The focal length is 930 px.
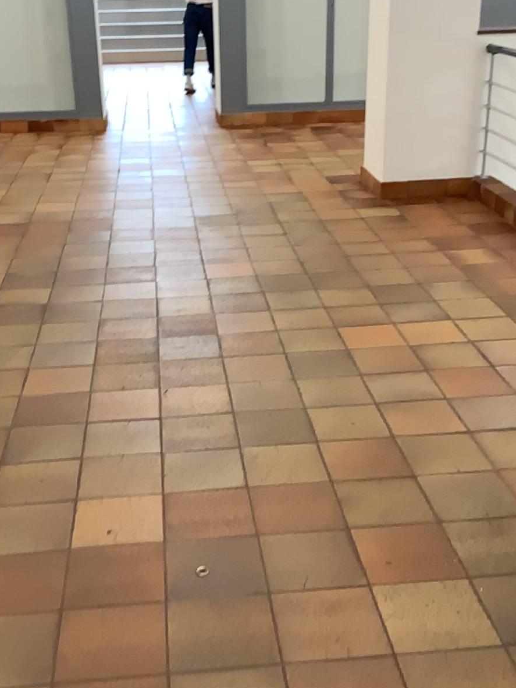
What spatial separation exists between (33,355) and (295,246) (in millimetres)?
1769

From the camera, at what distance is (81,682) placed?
203 centimetres

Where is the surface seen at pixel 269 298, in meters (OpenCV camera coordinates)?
(0.05, -0.21, 4.28)

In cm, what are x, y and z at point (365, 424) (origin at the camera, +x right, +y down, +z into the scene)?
(36, 27, 314)

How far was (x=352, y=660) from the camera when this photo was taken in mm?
2091

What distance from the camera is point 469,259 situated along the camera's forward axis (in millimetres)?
4738

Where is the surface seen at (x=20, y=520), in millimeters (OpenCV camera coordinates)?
(-666, 495, 2611)

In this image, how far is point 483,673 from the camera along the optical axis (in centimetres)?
204

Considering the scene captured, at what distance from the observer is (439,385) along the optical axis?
340 cm

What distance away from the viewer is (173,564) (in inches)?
95.4

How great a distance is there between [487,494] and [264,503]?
2.12 ft

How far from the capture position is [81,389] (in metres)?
3.40

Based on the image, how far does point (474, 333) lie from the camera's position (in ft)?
12.6

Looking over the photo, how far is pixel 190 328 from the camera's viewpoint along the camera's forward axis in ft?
13.0
